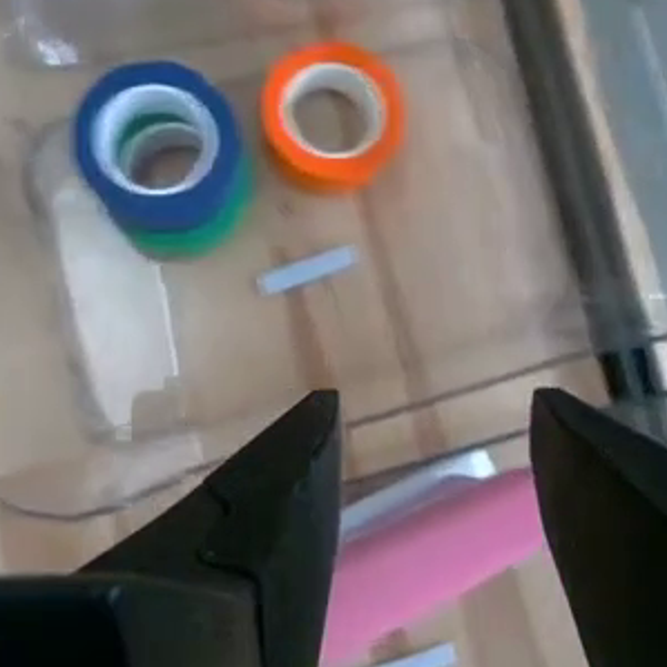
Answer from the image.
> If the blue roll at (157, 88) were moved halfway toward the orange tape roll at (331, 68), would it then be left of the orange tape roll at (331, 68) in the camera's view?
yes
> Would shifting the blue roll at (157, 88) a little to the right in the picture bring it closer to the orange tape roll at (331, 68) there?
yes
